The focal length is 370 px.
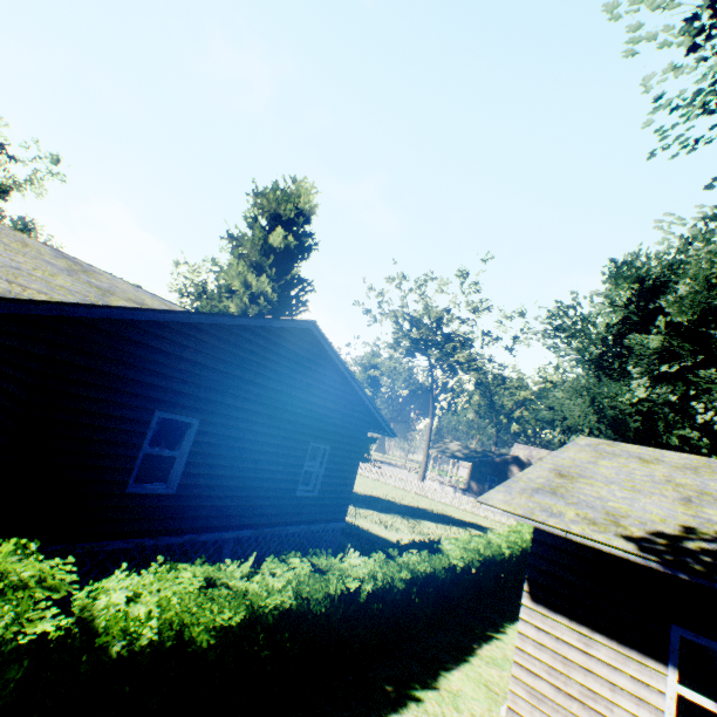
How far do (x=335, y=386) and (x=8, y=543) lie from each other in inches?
350

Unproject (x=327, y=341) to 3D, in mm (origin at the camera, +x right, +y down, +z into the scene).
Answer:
(-896, -491, 10630)

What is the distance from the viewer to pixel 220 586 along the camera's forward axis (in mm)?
5394

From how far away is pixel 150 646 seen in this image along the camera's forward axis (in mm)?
3981

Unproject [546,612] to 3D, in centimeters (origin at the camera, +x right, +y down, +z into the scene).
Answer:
(333, 449, 677)

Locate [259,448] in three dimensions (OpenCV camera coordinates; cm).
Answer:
(-259, 232, 976)

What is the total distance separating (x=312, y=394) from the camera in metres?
11.3

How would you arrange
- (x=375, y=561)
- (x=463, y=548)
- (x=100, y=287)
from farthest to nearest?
(x=463, y=548)
(x=100, y=287)
(x=375, y=561)

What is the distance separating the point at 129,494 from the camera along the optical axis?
717 centimetres

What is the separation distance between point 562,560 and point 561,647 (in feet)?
4.38

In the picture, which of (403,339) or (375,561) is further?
(403,339)

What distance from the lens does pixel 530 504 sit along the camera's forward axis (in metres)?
6.71

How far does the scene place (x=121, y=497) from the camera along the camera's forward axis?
7049 millimetres

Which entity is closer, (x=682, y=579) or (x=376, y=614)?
(x=682, y=579)

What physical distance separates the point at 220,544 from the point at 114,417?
4.35m

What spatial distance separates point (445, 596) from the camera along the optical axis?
31.7ft

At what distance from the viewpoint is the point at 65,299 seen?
6753 millimetres

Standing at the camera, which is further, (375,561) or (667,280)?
(667,280)

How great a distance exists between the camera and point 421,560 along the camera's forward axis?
8.72m

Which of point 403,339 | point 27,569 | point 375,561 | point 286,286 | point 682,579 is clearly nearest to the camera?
point 27,569

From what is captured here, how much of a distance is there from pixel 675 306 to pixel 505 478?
31056mm

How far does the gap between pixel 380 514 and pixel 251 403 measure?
629 inches

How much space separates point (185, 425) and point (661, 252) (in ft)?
86.2
